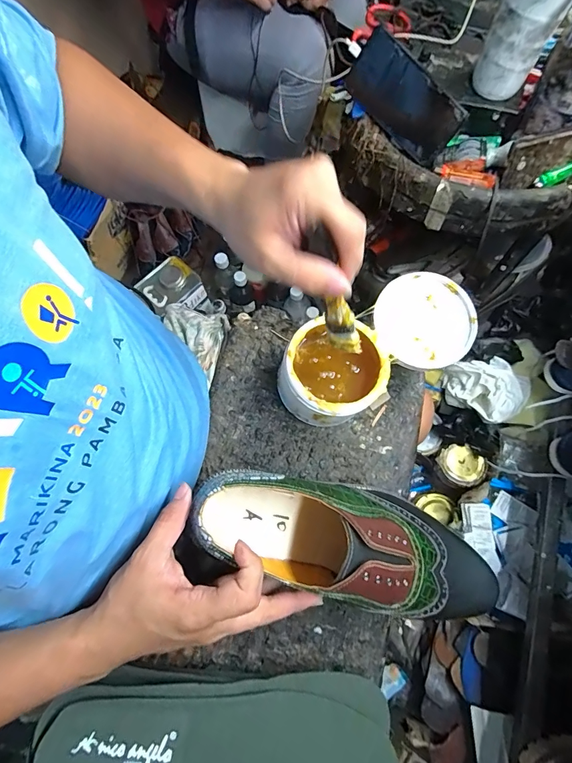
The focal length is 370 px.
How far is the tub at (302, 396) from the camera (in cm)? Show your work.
Edge pixels: (277, 371), (390, 371)
Actual size across the line of sight ~ 12.3 cm
Apparent size = 390 - 277 = 113 px
Depth = focal length * actual size / apparent size = 370 * 12.3 / 113 = 40.3 cm
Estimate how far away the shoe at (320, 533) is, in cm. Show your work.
Edge pixels: (186, 526), (497, 578)
Actual size across the line of sight ~ 27.5 cm
Apparent size = sqrt((497 - 186)**2 + (578 - 526)**2) = 315 px
Depth = focal length * actual size / apparent size = 370 * 27.5 / 315 = 32.3 cm
